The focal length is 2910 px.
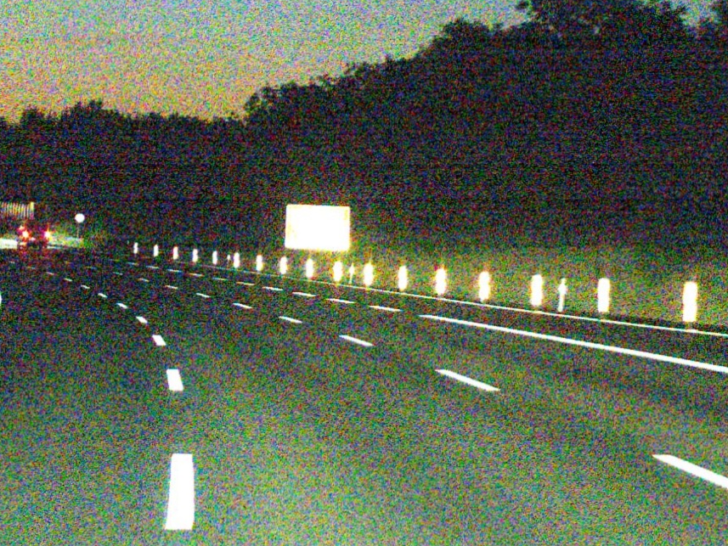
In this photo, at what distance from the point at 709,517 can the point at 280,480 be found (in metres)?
3.90

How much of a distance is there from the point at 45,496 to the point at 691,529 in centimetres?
431

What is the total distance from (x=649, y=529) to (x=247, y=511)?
2.56 metres

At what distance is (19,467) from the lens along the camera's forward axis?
840 inches

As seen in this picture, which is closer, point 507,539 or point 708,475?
point 507,539

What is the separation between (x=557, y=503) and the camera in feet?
60.9

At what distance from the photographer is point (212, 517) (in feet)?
56.4

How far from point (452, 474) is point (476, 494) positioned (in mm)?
1870

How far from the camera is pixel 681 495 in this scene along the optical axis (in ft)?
62.8

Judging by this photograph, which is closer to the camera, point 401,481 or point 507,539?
point 507,539

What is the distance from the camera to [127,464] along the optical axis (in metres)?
21.6

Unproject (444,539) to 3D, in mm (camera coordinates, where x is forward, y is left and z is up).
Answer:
(16145, -447, -1471)

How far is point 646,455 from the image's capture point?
909 inches

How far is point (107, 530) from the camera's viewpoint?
651 inches

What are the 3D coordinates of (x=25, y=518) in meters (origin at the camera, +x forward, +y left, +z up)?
(17.11, 2.00, -1.44)

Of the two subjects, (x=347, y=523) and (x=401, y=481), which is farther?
(x=401, y=481)

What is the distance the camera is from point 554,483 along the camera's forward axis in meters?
20.0

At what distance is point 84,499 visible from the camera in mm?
18414

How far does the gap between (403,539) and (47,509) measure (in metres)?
2.84

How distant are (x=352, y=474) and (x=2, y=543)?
5.37m

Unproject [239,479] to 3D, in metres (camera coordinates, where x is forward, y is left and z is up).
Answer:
(20.40, 0.87, -1.44)
